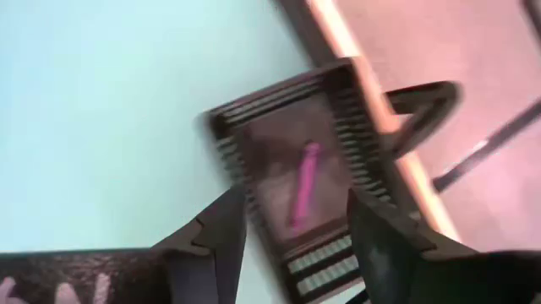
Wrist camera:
<question>How far back from the lens is the purple crayon near (304, 181)?</question>
<answer>235 mm</answer>
<question>Roughly how much farther back than point (51, 285) is point (109, 68)?</question>
<answer>177 mm</answer>
<question>Measure the straight-line distance from the purple crayon near (304, 181) to point (281, 200).</question>
<answer>26 mm</answer>
<question>What distance separates point (328, 232) from the camera?</question>
<answer>242 mm</answer>
